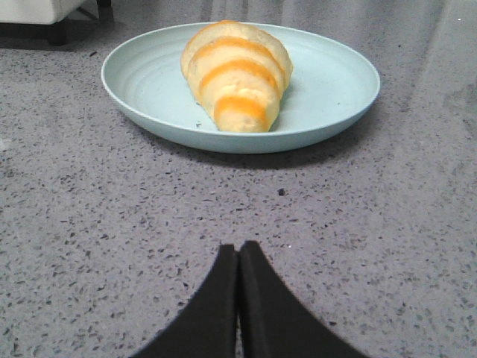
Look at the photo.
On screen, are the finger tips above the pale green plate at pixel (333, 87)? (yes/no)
no
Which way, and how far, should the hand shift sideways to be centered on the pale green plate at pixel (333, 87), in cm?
8 right
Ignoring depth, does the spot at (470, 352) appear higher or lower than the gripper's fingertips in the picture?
lower
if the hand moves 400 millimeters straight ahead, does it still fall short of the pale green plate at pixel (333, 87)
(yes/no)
no
